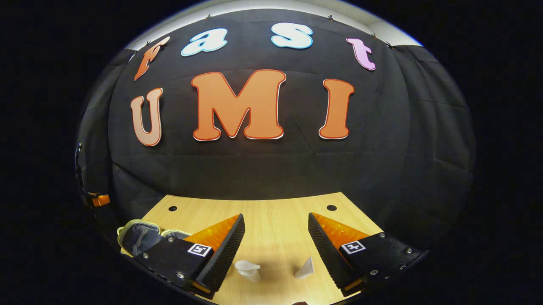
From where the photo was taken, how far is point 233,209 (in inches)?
23.28

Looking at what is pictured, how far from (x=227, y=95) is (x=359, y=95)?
59.1 cm

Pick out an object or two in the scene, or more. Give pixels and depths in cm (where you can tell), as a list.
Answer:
- suitcase (140,237)
- table (271,212): 59.1 cm

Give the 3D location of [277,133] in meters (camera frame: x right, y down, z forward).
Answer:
(0.019, -0.099, 0.514)

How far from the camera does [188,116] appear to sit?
438 millimetres

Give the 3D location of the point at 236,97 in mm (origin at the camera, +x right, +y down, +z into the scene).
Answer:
(-130, -241, 434)

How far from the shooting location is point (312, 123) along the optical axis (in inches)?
20.37

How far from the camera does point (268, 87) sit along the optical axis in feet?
1.429

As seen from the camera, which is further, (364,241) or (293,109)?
(293,109)

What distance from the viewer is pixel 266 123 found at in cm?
49.2

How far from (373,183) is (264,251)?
72.5cm

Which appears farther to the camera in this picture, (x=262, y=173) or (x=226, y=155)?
(x=262, y=173)

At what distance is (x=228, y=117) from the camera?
0.461 m

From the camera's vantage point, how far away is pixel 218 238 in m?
0.089

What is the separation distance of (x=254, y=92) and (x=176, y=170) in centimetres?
53.3

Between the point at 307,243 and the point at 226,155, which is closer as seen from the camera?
the point at 307,243

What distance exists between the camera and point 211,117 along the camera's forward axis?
452 mm

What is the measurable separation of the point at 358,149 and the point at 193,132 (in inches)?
30.60
